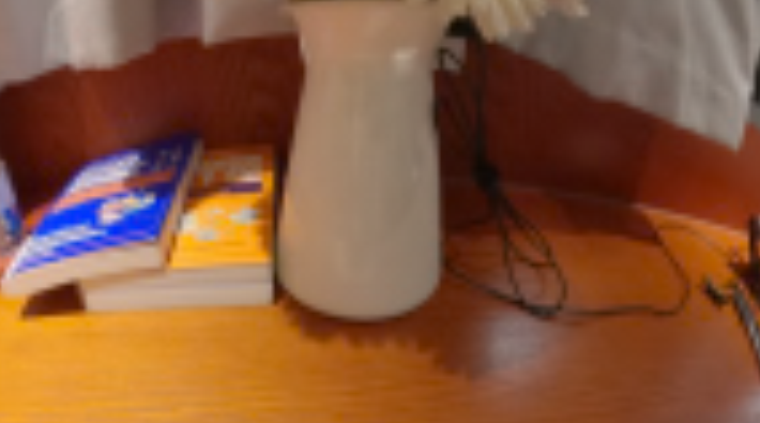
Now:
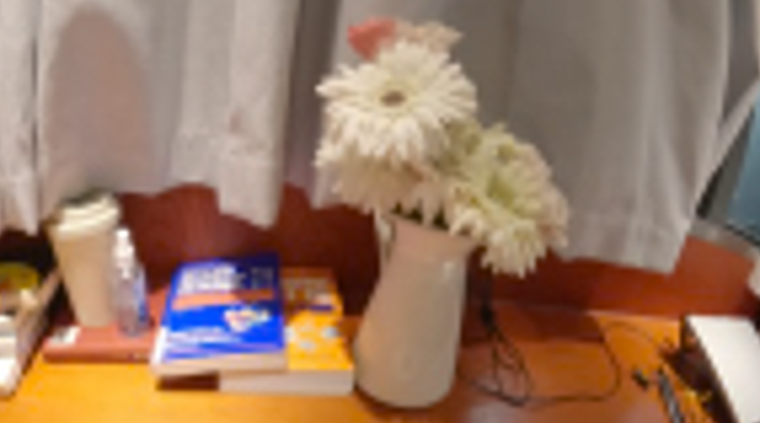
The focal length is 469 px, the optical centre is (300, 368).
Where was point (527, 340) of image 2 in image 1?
[557, 230]
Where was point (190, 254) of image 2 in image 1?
[91, 150]
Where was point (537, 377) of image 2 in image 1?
[575, 280]
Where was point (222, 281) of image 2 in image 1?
[118, 172]
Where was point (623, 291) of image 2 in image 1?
[674, 189]
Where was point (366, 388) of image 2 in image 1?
[292, 290]
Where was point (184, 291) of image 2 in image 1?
[71, 192]
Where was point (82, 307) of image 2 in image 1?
out of view
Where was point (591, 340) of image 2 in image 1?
[644, 239]
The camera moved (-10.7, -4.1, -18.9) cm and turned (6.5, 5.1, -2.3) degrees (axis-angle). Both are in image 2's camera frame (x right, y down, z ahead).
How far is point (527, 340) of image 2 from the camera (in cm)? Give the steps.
In image 1: (557, 230)
Lens distortion: too large to triangulate
Depth by eye ≈ 65.3 cm
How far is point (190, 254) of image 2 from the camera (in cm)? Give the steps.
In image 1: (91, 150)
Lens distortion: too large to triangulate
Depth by eye ≈ 63.6 cm
